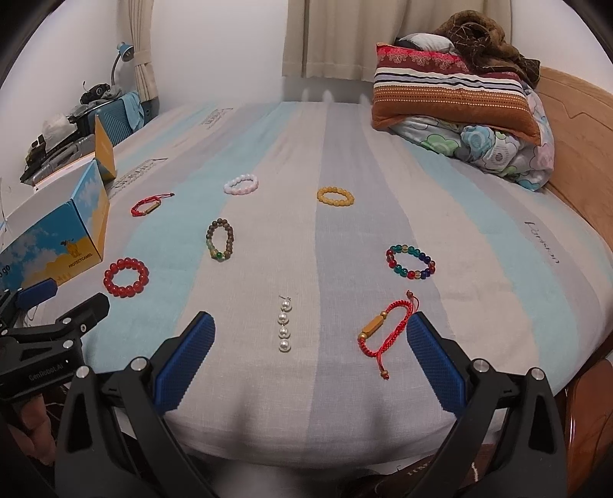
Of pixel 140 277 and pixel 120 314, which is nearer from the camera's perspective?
pixel 120 314

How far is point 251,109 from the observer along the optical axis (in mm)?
973

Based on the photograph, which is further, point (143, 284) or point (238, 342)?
point (143, 284)

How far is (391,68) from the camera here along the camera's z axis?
70.0 centimetres

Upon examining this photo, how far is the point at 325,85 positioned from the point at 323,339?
1273 mm

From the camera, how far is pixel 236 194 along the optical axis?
39.8cm

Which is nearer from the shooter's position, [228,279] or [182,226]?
[228,279]

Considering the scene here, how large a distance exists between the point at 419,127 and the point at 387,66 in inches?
11.95

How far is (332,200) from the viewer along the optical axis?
15.13 inches

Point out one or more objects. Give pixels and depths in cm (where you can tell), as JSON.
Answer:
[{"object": "pearl strand", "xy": [284, 326]}, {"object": "multicolour bracelet", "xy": [411, 262]}, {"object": "bed", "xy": [268, 402], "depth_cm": 16.8}]

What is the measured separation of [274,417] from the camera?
159 millimetres

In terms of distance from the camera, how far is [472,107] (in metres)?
0.547

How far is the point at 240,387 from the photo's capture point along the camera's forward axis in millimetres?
176

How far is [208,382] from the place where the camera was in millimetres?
175

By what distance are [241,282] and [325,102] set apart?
44.66 inches

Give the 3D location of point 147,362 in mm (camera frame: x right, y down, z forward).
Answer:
(-58, 39, 61)

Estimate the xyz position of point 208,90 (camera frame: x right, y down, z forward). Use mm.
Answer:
(-599, -913, 1022)

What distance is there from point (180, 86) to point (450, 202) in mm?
1485
